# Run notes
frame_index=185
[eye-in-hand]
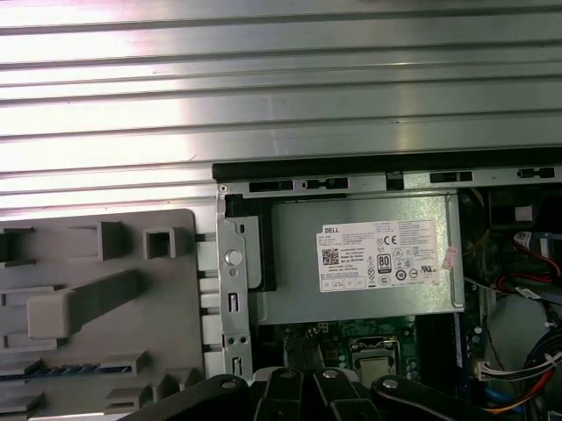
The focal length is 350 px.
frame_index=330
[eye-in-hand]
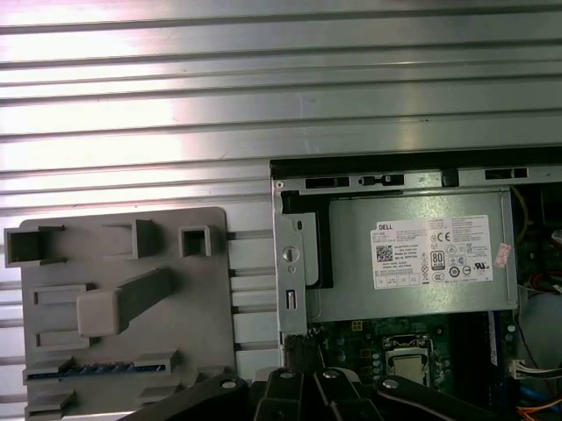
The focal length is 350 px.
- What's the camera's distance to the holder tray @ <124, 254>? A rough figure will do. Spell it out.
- thirty-four centimetres
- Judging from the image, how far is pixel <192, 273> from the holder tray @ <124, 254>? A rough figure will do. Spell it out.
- seven centimetres
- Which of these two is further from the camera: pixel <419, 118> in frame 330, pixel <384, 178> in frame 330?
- pixel <419, 118> in frame 330
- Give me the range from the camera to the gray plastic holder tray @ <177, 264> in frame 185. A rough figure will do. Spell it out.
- thirty-seven centimetres
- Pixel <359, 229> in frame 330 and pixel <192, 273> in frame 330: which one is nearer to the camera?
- pixel <359, 229> in frame 330
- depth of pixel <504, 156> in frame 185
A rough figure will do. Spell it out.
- twenty-two centimetres
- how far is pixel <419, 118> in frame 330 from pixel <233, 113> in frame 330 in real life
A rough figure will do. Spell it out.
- twenty-one centimetres
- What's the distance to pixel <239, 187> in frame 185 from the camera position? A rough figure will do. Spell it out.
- twenty-one centimetres
